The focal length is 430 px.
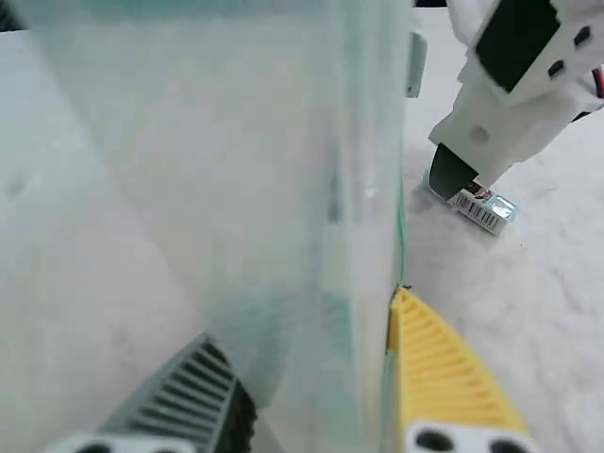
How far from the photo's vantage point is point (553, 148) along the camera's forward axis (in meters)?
0.307

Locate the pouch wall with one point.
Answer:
(245,189)

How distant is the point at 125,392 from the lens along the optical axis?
0.198m

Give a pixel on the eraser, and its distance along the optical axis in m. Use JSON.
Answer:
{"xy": [483, 210], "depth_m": 0.259}

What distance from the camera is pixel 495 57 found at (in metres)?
0.144

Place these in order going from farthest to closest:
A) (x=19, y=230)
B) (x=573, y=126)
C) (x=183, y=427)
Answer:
1. (x=573, y=126)
2. (x=19, y=230)
3. (x=183, y=427)

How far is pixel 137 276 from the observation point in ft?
0.778

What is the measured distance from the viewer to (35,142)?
0.991 feet

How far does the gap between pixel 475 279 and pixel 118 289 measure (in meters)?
0.197

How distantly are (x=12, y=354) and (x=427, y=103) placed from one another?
12.46 inches

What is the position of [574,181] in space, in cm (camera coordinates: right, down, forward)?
(18.2, -3.0, 28.7)

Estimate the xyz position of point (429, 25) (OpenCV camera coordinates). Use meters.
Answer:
(0.122, -0.192, 0.409)

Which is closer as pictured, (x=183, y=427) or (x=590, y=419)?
(x=183, y=427)

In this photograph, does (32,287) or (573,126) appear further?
(573,126)

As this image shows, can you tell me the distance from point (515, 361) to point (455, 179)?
0.309ft

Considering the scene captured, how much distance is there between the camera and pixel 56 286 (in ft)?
0.760

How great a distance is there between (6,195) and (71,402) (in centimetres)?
14.9

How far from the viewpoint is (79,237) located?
0.253 meters

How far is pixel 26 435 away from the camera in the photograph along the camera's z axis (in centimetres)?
18.5
